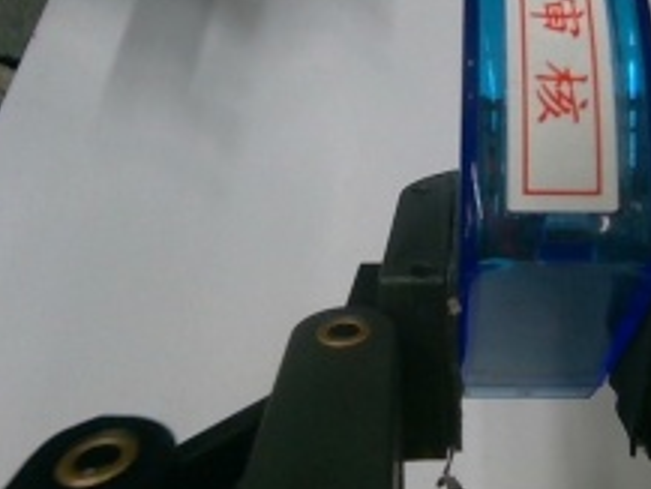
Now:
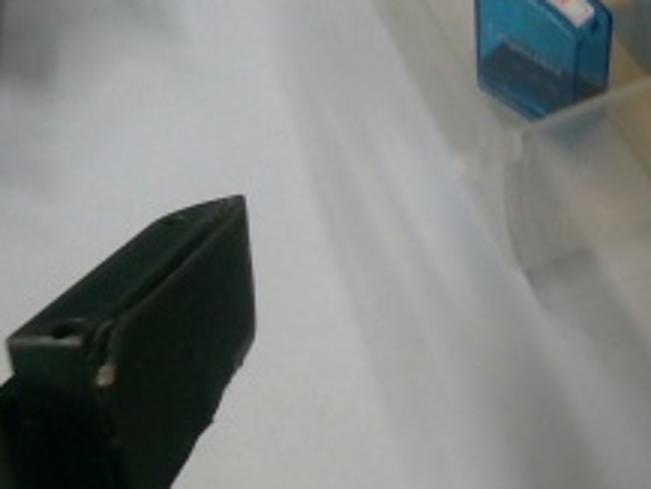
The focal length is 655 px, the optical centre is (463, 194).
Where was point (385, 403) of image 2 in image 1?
[485, 487]
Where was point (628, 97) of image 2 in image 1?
out of view
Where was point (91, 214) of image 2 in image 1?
[264, 184]
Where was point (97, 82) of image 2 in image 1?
[300, 46]
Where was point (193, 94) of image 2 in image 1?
[385, 93]
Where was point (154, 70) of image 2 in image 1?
[355, 53]
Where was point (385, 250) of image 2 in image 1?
hidden
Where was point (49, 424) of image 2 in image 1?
on the gripper
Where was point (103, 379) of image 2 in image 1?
on the gripper
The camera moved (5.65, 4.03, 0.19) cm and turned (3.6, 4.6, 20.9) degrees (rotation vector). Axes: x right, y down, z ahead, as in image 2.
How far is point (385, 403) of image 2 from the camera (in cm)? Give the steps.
In image 1: (485, 487)
Lens distortion: small
With the camera's turn undone = (485, 487) rotated by (-3.6, -4.6, -20.9) degrees = (547, 516)
Disparity in x = 547 − 385 = 162 px
Pixels from centre = 547 − 463 = 84 px
Depth = (focal length × move right − pixels from centre × move ahead) ÷ disparity = (655 × 5.65 − 84 × 0.19) ÷ 162 = (3700.75 − 15.96) ÷ 162 = 3684.79 ÷ 162 = 22.7 cm
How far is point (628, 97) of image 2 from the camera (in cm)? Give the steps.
In image 1: out of view, so can't triangulate
Depth by eye ≈ 16.4 cm
